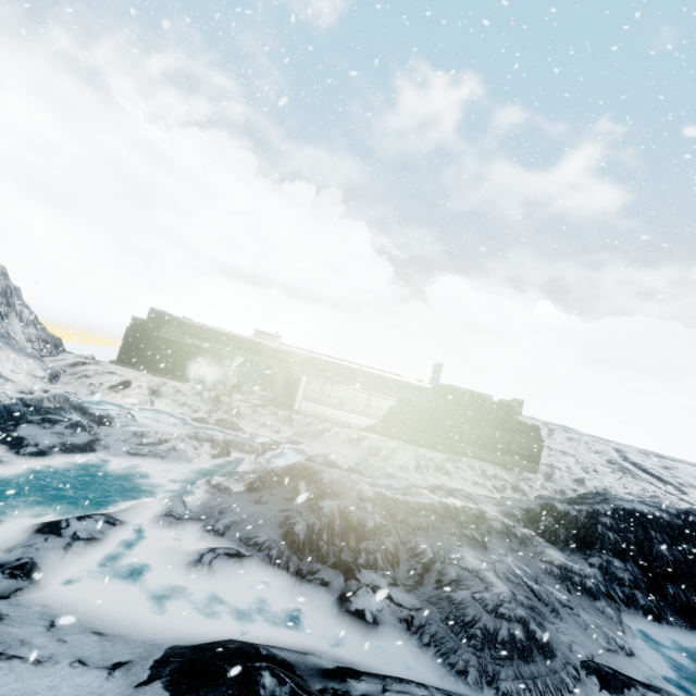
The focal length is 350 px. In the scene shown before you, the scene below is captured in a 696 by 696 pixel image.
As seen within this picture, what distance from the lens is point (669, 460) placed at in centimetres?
4888

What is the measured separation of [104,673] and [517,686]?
6.46m

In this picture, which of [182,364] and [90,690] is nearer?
[90,690]

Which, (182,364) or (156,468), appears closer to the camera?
(156,468)

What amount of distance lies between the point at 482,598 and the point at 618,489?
2935cm

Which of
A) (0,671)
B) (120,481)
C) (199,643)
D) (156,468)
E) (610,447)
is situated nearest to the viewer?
(0,671)

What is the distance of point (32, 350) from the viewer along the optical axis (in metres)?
21.2

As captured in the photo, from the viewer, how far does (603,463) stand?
36594 mm

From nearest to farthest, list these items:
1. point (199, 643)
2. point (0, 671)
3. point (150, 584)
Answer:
point (0, 671), point (199, 643), point (150, 584)

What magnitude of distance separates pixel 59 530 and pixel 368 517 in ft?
22.2

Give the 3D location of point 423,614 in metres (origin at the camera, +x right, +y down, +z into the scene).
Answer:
(1.56, 5.51, 7.18)

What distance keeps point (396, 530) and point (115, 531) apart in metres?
6.76

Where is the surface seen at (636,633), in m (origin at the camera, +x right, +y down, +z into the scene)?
(7.84, 7.75, 9.45)

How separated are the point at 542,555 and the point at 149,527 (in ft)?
37.0

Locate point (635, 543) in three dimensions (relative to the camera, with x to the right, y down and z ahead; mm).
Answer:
(10500, 7126, 12703)

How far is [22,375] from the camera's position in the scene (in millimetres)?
17594

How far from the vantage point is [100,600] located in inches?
230

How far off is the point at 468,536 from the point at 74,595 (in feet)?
29.8

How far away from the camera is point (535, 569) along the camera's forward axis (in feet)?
33.6

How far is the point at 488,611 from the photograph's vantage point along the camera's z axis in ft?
23.4

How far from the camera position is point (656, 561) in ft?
39.7

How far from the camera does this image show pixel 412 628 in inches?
272

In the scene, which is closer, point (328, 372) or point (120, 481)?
point (120, 481)
